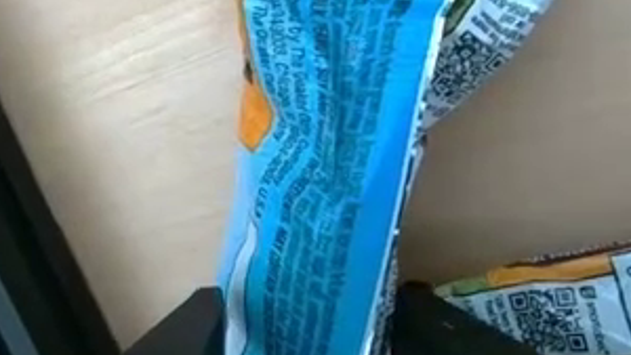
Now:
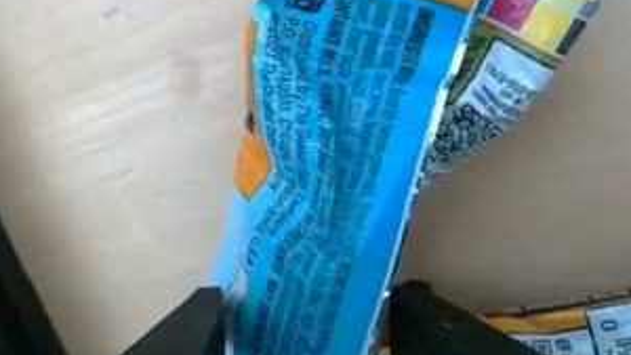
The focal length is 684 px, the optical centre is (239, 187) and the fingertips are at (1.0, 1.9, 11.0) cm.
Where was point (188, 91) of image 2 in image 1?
[222, 23]
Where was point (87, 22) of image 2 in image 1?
out of view
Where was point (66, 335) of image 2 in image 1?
[97, 284]
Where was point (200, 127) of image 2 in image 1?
[234, 62]
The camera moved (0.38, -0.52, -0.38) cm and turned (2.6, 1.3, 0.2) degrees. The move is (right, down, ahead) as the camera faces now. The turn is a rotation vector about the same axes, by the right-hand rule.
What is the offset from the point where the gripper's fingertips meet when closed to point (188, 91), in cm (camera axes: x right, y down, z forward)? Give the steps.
Match in image 1: (222, 23)
Lens distortion: small
Without the rotation = (222, 23) rotated by (-2.6, -1.3, -0.2) degrees = (206, 55)
Disparity in y = 55 - 91 = -36 px
Pixels from centre = 55 - 187 = -132 px
Depth = (focal length · move down - pixels from centre · move ahead) / disparity = (684 · (-0.52) - (-132) · (-0.38)) / (-36) = (-355.68 - 50.16) / (-36) = -405.84 / (-36) = 11.3 cm
Right of the camera = (x - centre x) · depth / focal length = (188 - 239) · 11.3 / 684 = -0.8 cm
Down from the camera = (y - centre y) · depth / focal length = (91 - 187) · 11.3 / 684 = -1.6 cm
From the fingertips = (right, down, depth) - fingertips = (-0.8, -1.6, 11.3) - (1.0, 1.9, 11.0) = (-1.8, -3.5, 0.3) cm
If I closed now, would that point be between the fingertips? no
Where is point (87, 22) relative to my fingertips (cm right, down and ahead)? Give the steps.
Match in image 1: out of view, so can't triangulate
Depth ≈ 11.6 cm
Right of the camera = (x - centre x) · depth / focal length = (87 - 239) · 11.6 / 684 = -2.6 cm
Down from the camera = (y - centre y) · depth / focal length = (22 - 187) · 11.6 / 684 = -2.8 cm
From the fingertips = (right, down, depth) - fingertips = (-2.6, -2.8, 11.6) - (1.0, 1.9, 11.0) = (-3.6, -4.7, 0.6) cm
If I closed now, would that point be between the fingertips? no
